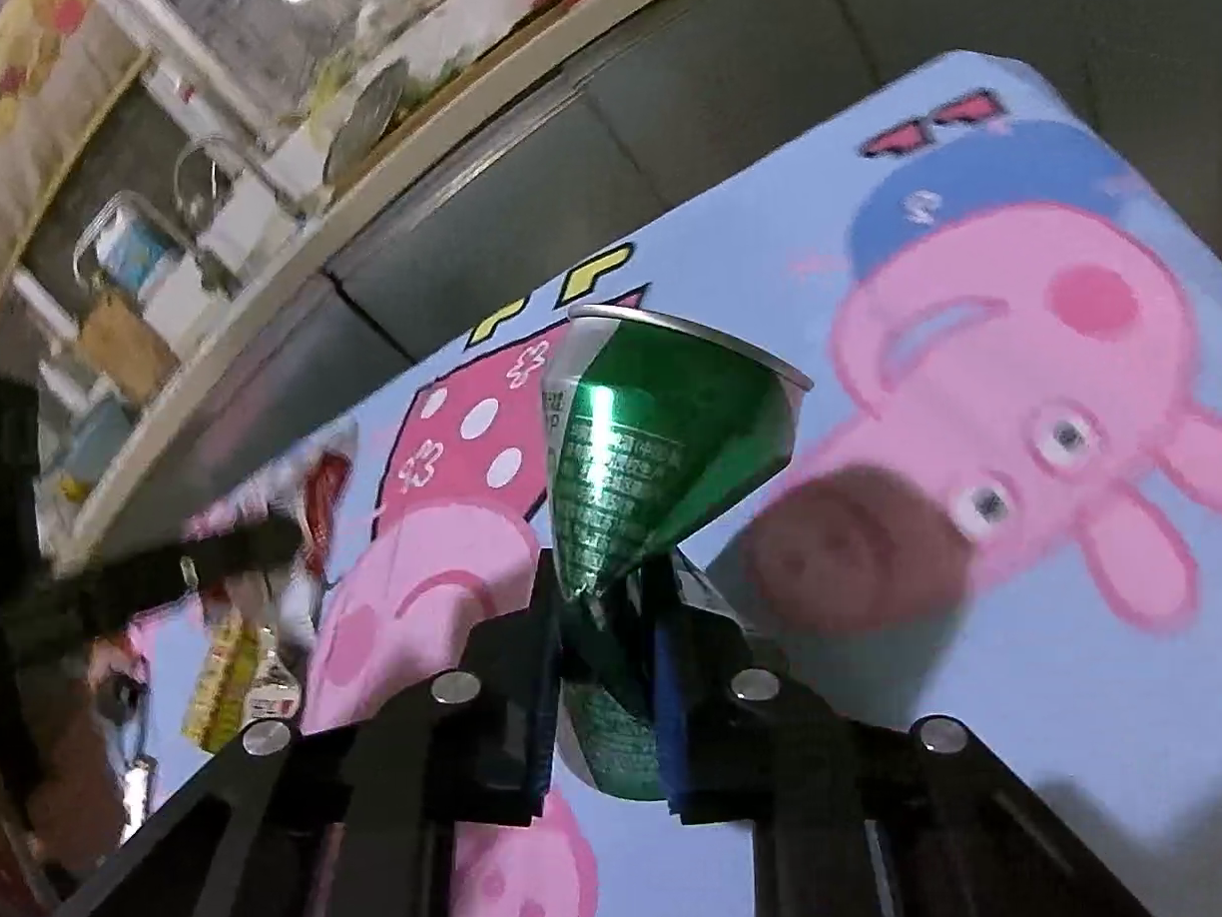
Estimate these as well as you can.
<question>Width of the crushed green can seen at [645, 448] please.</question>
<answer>3.7 cm</answer>
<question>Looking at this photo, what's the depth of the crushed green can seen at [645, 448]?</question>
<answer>9.9 cm</answer>
